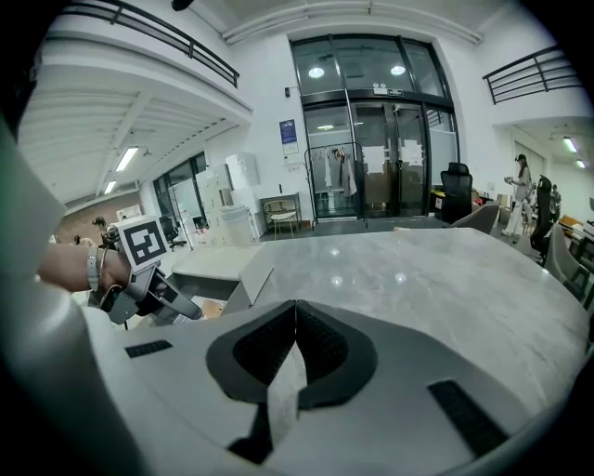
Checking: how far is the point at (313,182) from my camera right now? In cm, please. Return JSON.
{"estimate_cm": 272.5}

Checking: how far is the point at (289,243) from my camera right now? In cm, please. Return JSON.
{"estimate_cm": 54.1}

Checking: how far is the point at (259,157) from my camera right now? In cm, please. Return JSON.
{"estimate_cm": 255.6}

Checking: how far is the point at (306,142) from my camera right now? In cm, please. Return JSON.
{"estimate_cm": 234.5}

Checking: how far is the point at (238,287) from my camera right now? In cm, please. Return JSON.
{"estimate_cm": 23.1}

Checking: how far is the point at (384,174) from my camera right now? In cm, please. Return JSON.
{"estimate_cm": 243.6}

